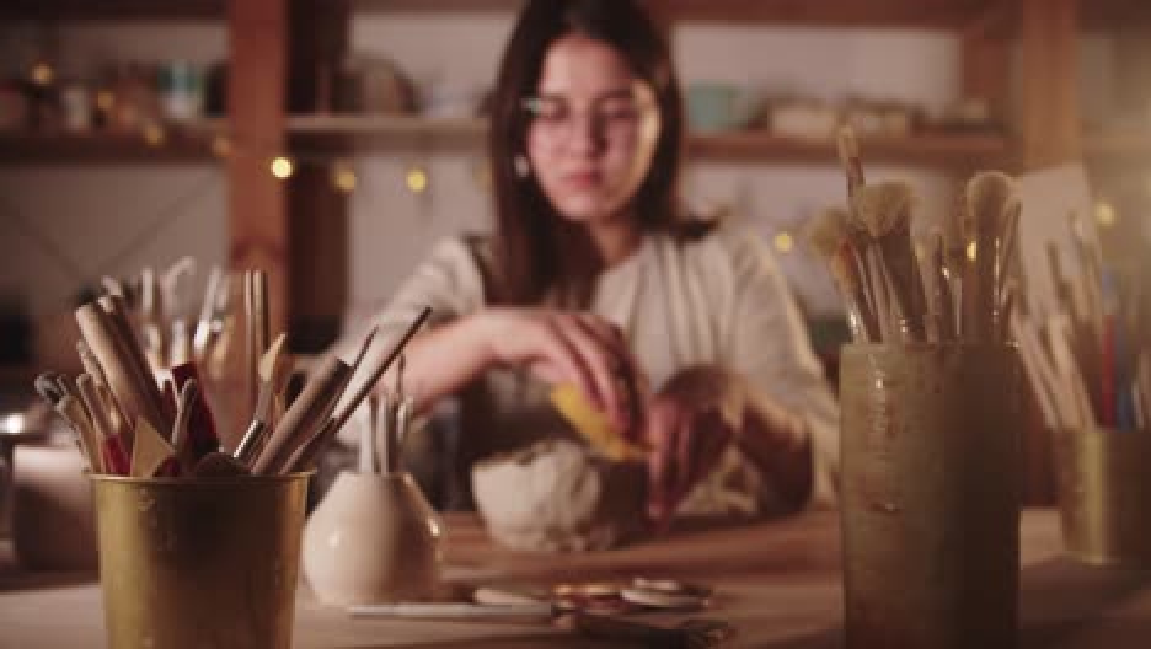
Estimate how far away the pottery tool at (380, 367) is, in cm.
55.0
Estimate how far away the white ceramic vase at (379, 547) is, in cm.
69.9
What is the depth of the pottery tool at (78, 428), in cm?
54.2
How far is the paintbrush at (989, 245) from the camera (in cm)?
57.5
